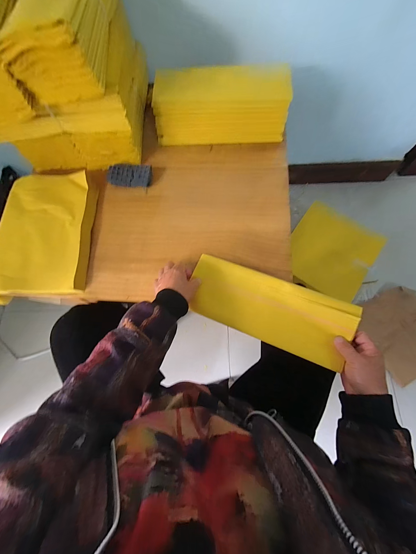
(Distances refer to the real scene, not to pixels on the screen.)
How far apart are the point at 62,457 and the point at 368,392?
0.395 meters

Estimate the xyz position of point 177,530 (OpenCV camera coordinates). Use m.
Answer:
(-0.021, 0.172, 0.139)

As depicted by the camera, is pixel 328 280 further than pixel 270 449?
Yes

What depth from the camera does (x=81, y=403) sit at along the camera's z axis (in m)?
0.240

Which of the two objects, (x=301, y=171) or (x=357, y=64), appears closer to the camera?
(x=357, y=64)

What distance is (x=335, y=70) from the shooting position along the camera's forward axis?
29.11 inches

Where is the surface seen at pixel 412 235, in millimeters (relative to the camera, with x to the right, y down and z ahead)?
(1494, -293, 1662)

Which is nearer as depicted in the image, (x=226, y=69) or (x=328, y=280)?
(x=226, y=69)

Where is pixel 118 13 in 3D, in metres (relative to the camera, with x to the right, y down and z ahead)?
(-0.194, -0.565, 0.512)

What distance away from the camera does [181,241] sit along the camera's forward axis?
52.3 centimetres

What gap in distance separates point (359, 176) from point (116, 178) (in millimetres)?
1056

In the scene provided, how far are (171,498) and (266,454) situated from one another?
10.0 centimetres

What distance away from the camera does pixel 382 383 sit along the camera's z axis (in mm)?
325

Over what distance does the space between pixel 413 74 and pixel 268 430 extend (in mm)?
1044

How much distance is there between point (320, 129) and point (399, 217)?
1122mm

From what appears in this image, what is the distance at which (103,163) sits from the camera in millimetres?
580

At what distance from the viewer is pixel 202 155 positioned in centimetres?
59.5

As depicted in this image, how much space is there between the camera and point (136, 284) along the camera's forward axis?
0.484 metres

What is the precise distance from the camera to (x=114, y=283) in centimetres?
48.9

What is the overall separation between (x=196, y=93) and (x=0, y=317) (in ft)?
3.634

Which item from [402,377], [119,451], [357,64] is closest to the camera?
[119,451]

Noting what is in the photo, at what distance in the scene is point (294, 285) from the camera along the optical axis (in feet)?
1.456

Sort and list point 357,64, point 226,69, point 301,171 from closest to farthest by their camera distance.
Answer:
point 226,69
point 357,64
point 301,171
